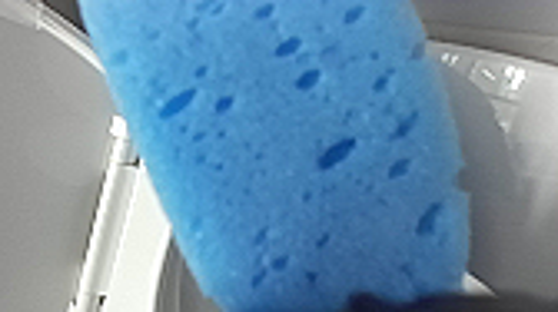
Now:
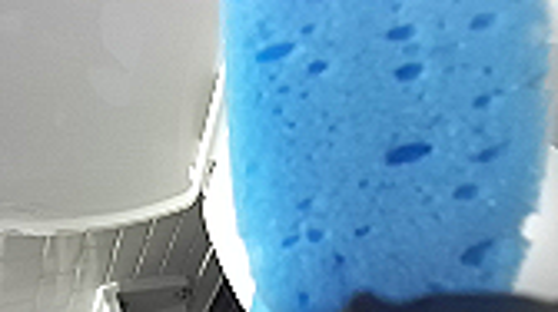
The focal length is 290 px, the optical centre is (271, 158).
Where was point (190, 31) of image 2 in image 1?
[59, 121]
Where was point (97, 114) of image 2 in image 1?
out of view
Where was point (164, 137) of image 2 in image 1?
[18, 269]
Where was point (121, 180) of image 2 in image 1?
out of view
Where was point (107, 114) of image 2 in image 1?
out of view
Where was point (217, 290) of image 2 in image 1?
out of view
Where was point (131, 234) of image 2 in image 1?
out of view
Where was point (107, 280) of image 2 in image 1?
out of view
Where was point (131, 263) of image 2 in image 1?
out of view
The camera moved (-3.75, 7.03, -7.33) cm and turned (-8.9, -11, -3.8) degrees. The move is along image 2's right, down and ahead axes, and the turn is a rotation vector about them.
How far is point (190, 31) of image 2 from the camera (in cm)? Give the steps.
In image 1: (59, 121)
Lens distortion: small
With the camera's turn undone = (59, 121) rotated by (8.9, 11, 3.8) degrees = (133, 69)
Disparity in x = 133 - 190 = -57 px
Pixels from centre = 133 - 271 = -138 px
Depth = (focal length * move right - pixels from centre * move ahead) / disparity = (290 * (-3.75) - (-138) * (-7.33)) / (-57) = (-1087.5 - 1011.54) / (-57) = -2099.04 / (-57) = 36.8 cm
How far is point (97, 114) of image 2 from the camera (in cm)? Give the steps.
In image 1: out of view, so can't triangulate
Depth ≈ 34.5 cm
